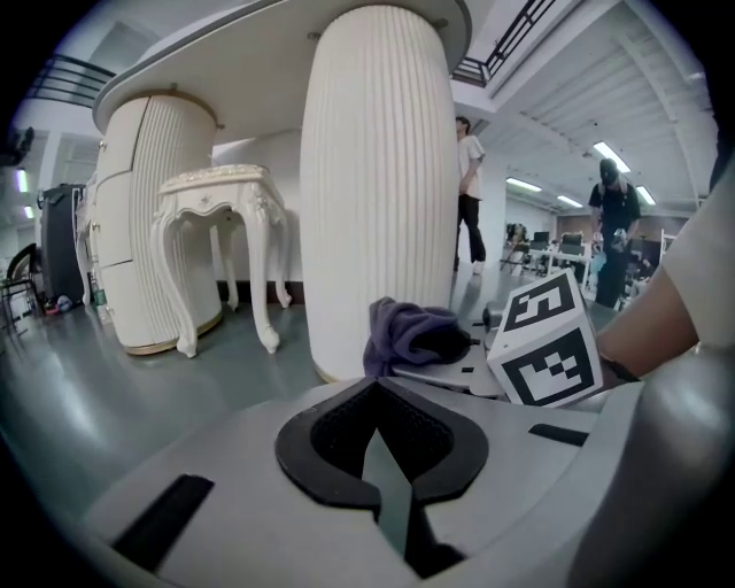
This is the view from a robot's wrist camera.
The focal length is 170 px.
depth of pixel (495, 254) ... 3141 mm
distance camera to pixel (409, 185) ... 188 mm
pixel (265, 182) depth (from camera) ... 298 mm
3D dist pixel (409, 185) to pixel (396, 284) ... 124 mm
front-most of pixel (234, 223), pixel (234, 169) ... pixel (234, 169)
